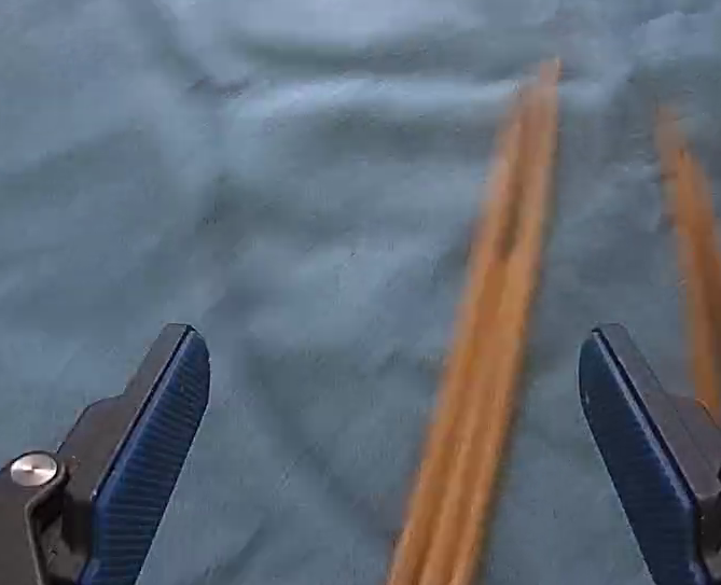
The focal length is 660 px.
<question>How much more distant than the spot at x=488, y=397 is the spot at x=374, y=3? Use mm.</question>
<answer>61 millimeters</answer>
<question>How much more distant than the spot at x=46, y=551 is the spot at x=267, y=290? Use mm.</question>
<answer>132 millimeters</answer>
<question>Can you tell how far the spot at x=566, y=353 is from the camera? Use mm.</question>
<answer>202 millimeters</answer>
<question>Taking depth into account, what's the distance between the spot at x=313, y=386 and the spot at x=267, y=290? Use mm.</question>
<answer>33 millimeters</answer>
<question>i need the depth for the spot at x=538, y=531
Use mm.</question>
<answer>180 millimeters</answer>
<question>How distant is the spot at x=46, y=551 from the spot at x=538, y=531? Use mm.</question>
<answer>146 millimeters</answer>
